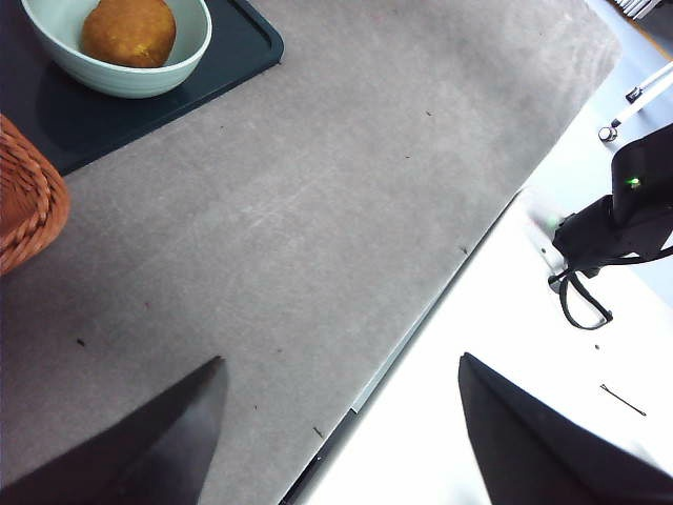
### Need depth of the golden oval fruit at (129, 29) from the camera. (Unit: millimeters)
Roughly 336mm.

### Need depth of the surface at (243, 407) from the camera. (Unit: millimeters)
Roughly 308mm.

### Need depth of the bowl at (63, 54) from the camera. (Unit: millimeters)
Roughly 304mm.

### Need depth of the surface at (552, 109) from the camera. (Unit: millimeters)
Roughly 617mm.

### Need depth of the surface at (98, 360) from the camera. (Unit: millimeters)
Roughly 285mm.

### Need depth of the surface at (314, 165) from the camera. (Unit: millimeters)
Roughly 416mm.

